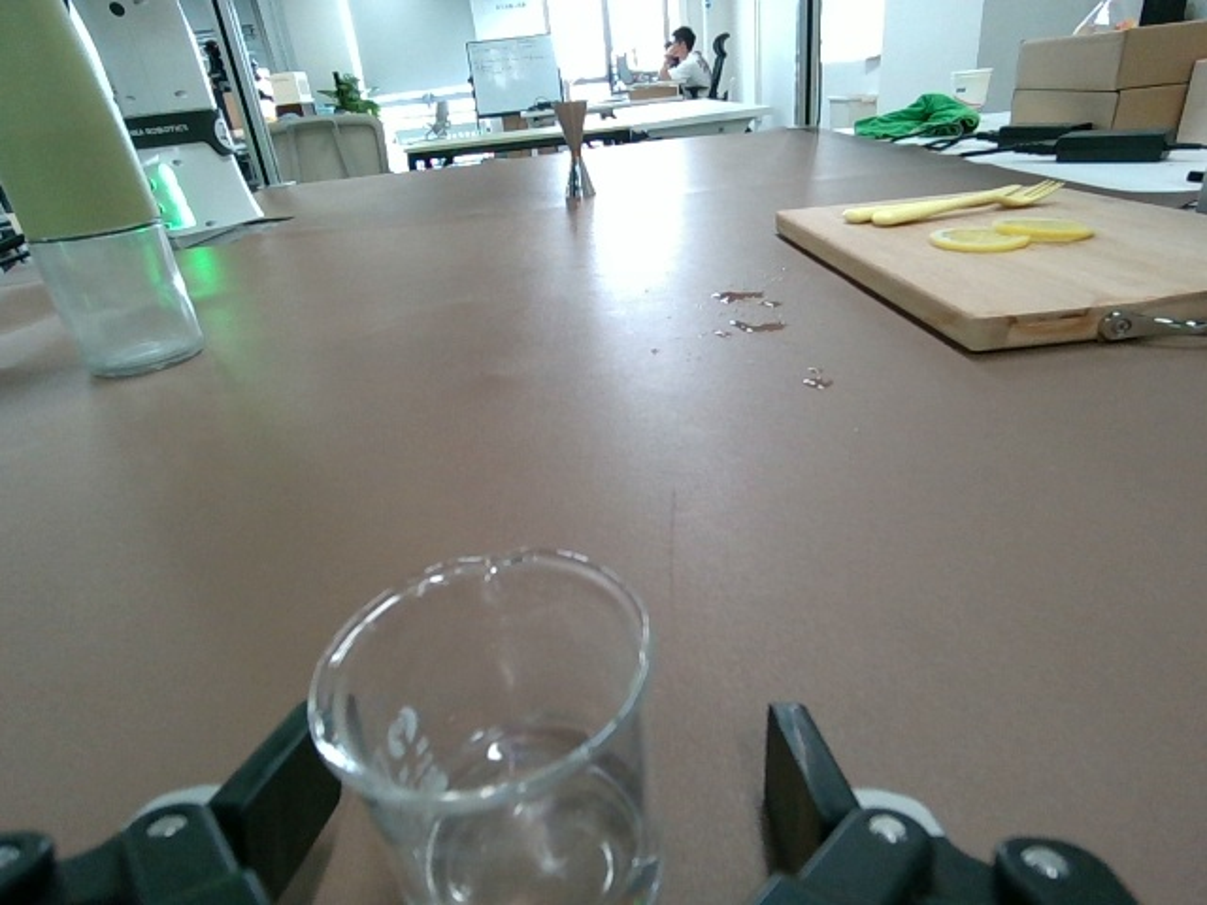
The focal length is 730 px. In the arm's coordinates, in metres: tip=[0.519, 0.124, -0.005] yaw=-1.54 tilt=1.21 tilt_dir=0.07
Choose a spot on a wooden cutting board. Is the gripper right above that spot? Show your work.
Wooden cutting board: pixel (1045, 293)
Going straight down, the gripper lands at: (560, 721)
Error right in the image ~ 0.230 m
Error up in the image ~ 0.230 m
Image right, in the arm's axes = (cos(yaw), sin(yaw)) = (cos(-1.54), sin(-1.54)) = (0.031, -1.000)
Image up, in the arm's axes = (-sin(yaw), cos(yaw)) = (1.000, 0.031)
Move = error right * image right + error up * image up = 0.230 * (0.031, -1.000) + 0.230 * (1.000, 0.031) = (0.237, -0.223) m
New position = tip + move = (0.519, 0.124) + (0.237, -0.223) = (0.756, -0.099) m
Distance to move = sqrt(0.237**2 + (-0.223)**2) = 0.325 m
Lined up (within 0.02 m)? 0.325 >= 0.02, so no
